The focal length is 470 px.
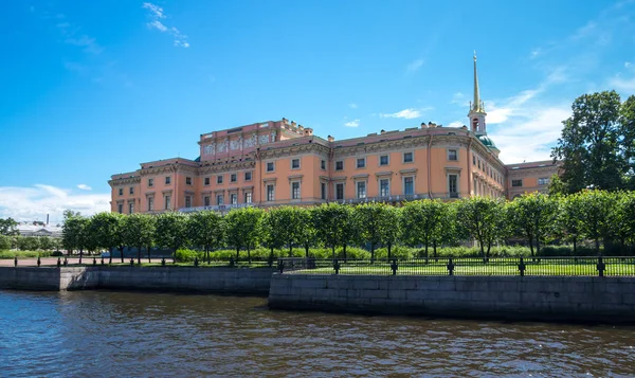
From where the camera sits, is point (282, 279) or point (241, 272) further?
point (241, 272)

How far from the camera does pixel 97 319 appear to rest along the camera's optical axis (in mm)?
23125

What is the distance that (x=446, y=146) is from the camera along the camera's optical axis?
5281 cm

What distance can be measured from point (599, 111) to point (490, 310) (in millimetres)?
33925

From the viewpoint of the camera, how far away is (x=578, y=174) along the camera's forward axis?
45.5 m

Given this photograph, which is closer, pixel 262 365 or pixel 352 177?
pixel 262 365

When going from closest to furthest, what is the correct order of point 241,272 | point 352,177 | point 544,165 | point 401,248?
point 241,272, point 401,248, point 352,177, point 544,165

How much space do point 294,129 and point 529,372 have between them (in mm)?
60788

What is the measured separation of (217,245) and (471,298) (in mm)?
26304

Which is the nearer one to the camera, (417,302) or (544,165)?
(417,302)

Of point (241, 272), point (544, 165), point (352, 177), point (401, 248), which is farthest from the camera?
point (544, 165)

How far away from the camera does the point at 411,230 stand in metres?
36.9

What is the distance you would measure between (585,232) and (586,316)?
1428 cm

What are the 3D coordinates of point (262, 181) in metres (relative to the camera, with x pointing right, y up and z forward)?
(-7.28, 0.99, 63.12)

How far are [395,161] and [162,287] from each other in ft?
101

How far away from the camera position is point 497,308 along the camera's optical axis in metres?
20.9

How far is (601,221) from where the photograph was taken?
30953mm

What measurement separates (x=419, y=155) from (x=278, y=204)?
1892 centimetres

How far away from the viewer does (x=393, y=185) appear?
55.6 meters

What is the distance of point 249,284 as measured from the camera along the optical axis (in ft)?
106

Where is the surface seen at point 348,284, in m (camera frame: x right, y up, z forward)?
(1.57, -4.80, 23.83)

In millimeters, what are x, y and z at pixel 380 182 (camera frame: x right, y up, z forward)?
(7563, 763, 56750)

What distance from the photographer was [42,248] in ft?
241
